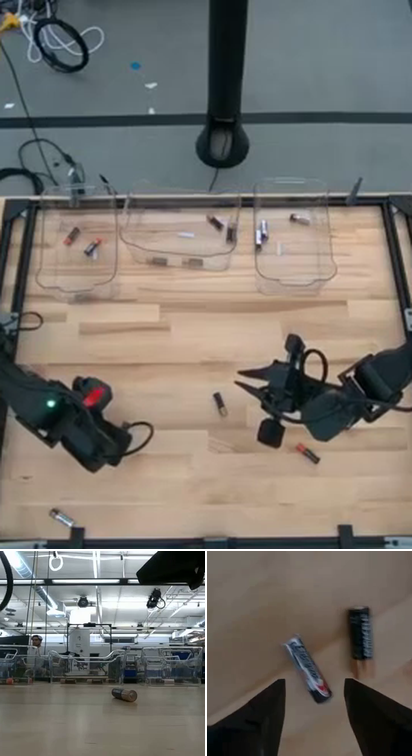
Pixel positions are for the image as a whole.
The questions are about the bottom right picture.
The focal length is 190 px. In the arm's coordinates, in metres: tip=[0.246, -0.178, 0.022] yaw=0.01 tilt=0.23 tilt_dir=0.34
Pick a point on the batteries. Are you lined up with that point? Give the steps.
Batteries: pixel (308, 669)
Going straight down, the gripper lands at: (306, 677)
Offset right in the image ≈ 0.001 m
Offset up in the image ≈ 0.006 m
Image right, in the arm's axes = (cos(yaw), sin(yaw)) = (cos(0.01), sin(0.01)) = (1.000, 0.010)
Image up, in the arm's axes = (-sin(yaw), cos(yaw)) = (-0.010, 1.000)
Move = offset right · image right + offset up · image up = 0.001 · (1.000, 0.010) + 0.006 · (-0.010, 1.000) = (0.001, 0.006) m
Target = tip + move = (0.246, -0.178) + (0.001, 0.006) = (0.247, -0.172) m
Length of the move = √(0.001² + 0.006²) = 0.006 m
Lined up (within 0.02 m)? 0.006 < 0.02, so yes
